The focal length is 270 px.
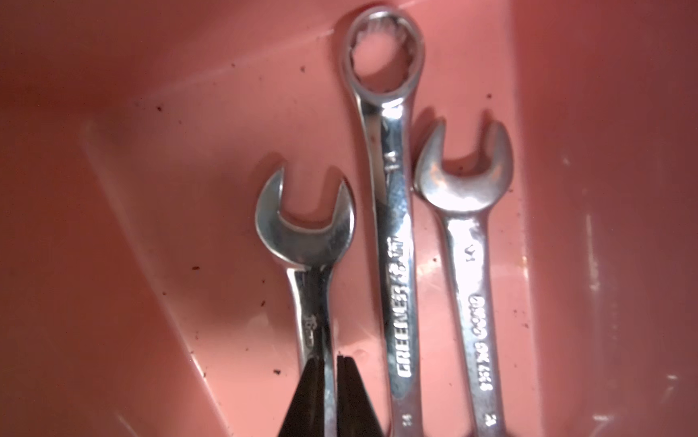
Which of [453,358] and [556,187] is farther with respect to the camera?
[453,358]

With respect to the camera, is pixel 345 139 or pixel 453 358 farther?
pixel 453 358

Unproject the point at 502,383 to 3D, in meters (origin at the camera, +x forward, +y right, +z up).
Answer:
(0.112, 0.061, -0.062)

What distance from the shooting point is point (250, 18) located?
0.238ft

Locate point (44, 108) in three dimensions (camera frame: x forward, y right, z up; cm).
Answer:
(7.1, -8.6, 2.9)

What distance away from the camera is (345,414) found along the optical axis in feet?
0.23

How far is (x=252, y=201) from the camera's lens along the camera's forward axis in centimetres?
8.9

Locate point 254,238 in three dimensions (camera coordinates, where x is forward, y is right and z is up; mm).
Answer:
(92, -33, -6)

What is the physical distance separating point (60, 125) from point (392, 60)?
0.324 ft

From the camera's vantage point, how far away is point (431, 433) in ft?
0.39

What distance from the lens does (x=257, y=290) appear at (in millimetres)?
98

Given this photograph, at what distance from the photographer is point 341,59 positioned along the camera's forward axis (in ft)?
0.25

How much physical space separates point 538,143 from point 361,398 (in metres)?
0.09

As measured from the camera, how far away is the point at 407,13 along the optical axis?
7.5cm

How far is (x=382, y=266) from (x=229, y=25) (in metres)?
0.08

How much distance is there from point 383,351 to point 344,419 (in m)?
0.04

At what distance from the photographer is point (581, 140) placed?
77mm

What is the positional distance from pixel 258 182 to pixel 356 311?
56 millimetres

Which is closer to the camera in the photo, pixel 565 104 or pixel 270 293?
pixel 565 104

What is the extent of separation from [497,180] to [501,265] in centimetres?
3.0

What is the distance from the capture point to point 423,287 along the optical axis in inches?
3.90
